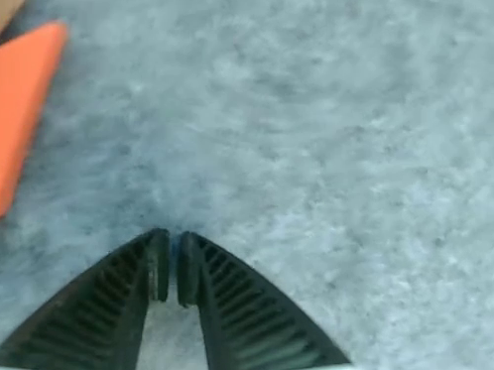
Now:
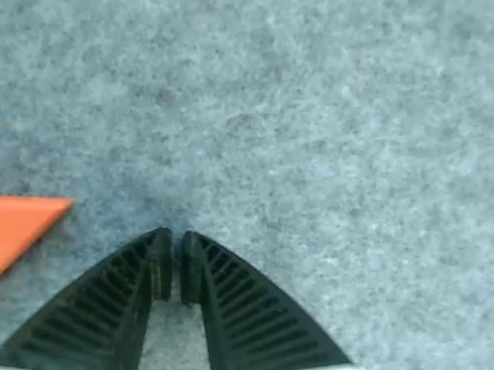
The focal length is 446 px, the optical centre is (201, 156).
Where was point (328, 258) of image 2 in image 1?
[402, 282]
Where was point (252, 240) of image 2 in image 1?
[334, 249]
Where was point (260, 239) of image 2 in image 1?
[342, 250]
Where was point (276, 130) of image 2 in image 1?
[385, 148]
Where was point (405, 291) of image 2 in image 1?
[464, 326]
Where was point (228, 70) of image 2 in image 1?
[354, 79]
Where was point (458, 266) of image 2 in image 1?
out of view
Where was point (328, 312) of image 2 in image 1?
[388, 332]
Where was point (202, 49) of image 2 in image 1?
[335, 51]
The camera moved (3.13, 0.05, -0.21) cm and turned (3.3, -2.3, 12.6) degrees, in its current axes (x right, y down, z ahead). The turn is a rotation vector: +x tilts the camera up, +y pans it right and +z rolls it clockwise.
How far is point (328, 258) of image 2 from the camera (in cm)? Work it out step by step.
Same point in image 1: (402, 282)
Lens distortion: small
With the camera's turn undone = (402, 282) rotated by (-3.3, 2.3, -12.6) degrees = (454, 262)
Parallax in x = 454 - 328 = 126 px
Pixels from centre = 454 - 201 = 253 px
Depth = (focal length * move right - pixels from centre * move ahead) / parallax = (446 * 3.13 - 253 * (-0.21)) / 126 = (1395.98 - (-53.13)) / 126 = 1449.11 / 126 = 11.5 cm
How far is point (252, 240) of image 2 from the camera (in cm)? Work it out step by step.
Same point in image 1: (334, 249)
Lens distortion: small
With the camera's turn undone = (334, 249) rotated by (-3.3, 2.3, -12.6) degrees = (376, 243)
Parallax in x = 376 - 252 = 124 px
Pixels from centre = 376 - 201 = 175 px
Depth = (focal length * move right - pixels from centre * move ahead) / parallax = (446 * 3.13 - 175 * (-0.21)) / 124 = (1395.98 - (-36.75)) / 124 = 1432.73 / 124 = 11.6 cm
